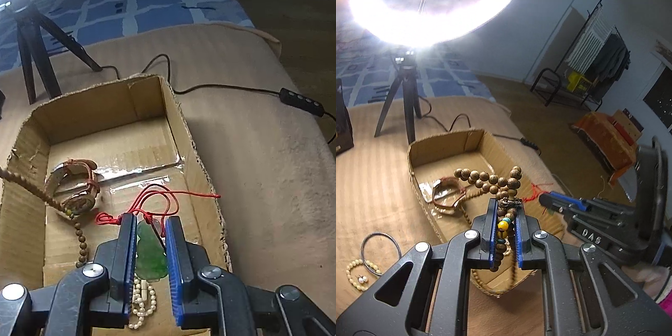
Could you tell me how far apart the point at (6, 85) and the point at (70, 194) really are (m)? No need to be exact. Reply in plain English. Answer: roughly 0.35 m
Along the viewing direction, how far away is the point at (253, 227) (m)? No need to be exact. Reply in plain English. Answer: The point at (253, 227) sits about 0.23 m away.
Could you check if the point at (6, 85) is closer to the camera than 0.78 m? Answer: yes
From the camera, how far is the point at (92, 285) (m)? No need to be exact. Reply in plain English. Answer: Close to 0.07 m.
